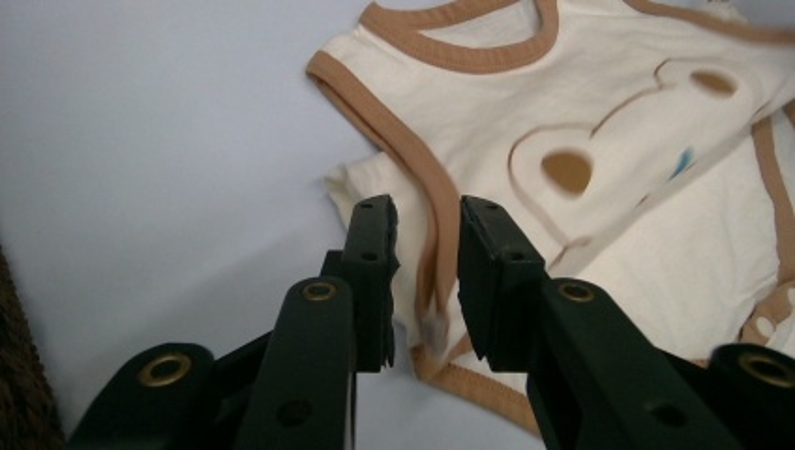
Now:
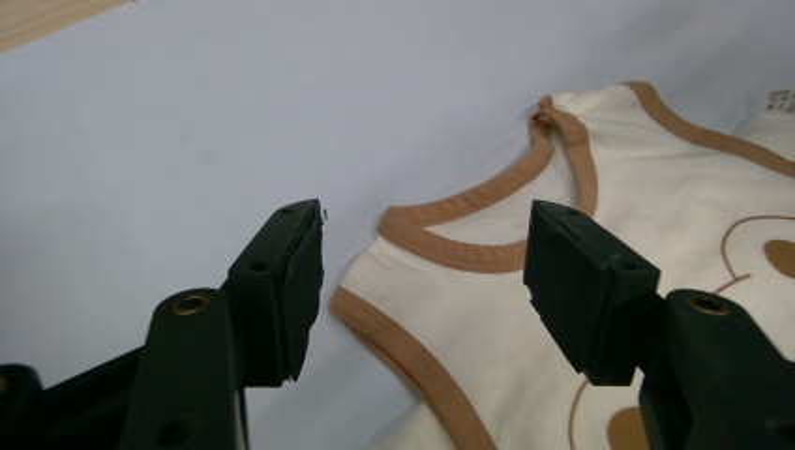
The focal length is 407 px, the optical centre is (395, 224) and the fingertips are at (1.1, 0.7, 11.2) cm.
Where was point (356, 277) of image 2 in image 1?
[335, 45]
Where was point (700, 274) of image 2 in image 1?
[633, 84]
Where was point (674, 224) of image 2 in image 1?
[617, 59]
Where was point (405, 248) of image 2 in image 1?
[383, 37]
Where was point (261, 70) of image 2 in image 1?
out of view
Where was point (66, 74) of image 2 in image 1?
out of view
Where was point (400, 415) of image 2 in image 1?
[364, 157]
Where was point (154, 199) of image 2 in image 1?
out of view
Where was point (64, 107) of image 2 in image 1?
out of view
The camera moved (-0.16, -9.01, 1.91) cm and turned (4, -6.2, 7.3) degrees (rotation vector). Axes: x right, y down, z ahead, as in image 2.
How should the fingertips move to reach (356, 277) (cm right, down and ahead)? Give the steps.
Same point in image 1: (335, 45)
Lens distortion: small
Corrected for the turn = (335, 45) rotated by (-4, 6.2, -7.3) degrees = (361, 86)
Parallax in y = 86 - 277 = -191 px
Pixels from centre = 86 - 224 = -138 px
Depth = (focal length · move down - pixels from centre · move ahead) / parallax = (407 · (-9.01) - (-138) · 1.91) / (-191) = (-3667.07 - (-263.58)) / (-191) = -3403.49 / (-191) = 17.8 cm
Right of the camera = (x - centre x) · depth / focal length = (356 - 395) · 17.8 / 407 = -1.7 cm
Down from the camera = (y - centre y) · depth / focal length = (277 - 224) · 17.8 / 407 = 2.3 cm
Offset = (right, down, depth) - fingertips = (-1.7, 2.3, 17.8) - (1.1, 0.7, 11.2) = (-2.8, 1.6, 6.6) cm
Between the fingers? no
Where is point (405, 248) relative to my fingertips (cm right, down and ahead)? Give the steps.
Same point in image 1: (383, 37)
Lens distortion: small
Corrected for the turn = (383, 37) rotated by (-4, 6.2, -7.3) degrees = (405, 71)
Parallax in y = 71 - 248 = -177 px
Pixels from centre = 71 - 224 = -153 px
Depth = (focal length · move down - pixels from centre · move ahead) / parallax = (407 · (-9.01) - (-153) · 1.91) / (-177) = (-3667.07 - (-292.23)) / (-177) = -3374.84 / (-177) = 19.1 cm
Right of the camera = (x - centre x) · depth / focal length = (405 - 395) · 19.1 / 407 = 0.5 cm
Down from the camera = (y - centre y) · depth / focal length = (248 - 224) · 19.1 / 407 = 1.1 cm
Offset = (right, down, depth) - fingertips = (0.5, 1.1, 19.1) - (1.1, 0.7, 11.2) = (-0.6, 0.4, 7.9) cm
Between the fingers? no
